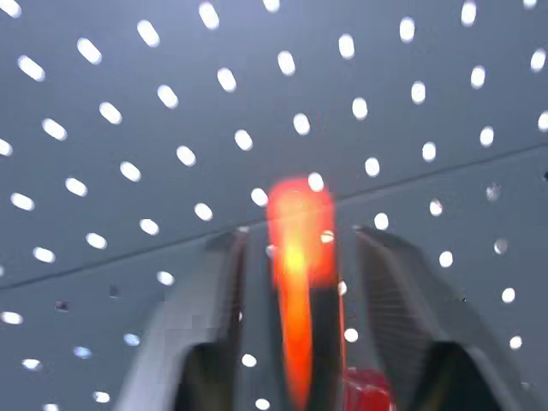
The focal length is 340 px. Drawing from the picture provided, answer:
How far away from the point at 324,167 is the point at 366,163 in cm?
1.8

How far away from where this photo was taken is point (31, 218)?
0.487 ft

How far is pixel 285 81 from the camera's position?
144 millimetres

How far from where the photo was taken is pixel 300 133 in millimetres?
148

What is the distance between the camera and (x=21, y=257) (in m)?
0.15

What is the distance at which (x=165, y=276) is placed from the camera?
154 millimetres

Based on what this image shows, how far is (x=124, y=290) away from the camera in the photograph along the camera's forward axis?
155 mm

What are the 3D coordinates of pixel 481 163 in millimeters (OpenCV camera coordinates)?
(95, -20, 153)

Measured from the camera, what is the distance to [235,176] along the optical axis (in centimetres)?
14.9

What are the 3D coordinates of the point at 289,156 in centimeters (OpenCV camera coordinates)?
(0.7, -2.2, 14.9)

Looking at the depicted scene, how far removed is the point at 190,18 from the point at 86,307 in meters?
0.14

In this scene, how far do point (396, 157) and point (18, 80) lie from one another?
0.16m

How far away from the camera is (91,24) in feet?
0.45

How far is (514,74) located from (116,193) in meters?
0.18

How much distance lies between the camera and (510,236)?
0.519 ft

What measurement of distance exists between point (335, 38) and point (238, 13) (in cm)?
4.2

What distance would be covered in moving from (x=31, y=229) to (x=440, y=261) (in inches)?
7.33

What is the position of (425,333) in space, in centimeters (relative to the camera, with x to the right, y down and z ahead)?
(2.8, 2.3, 6.1)
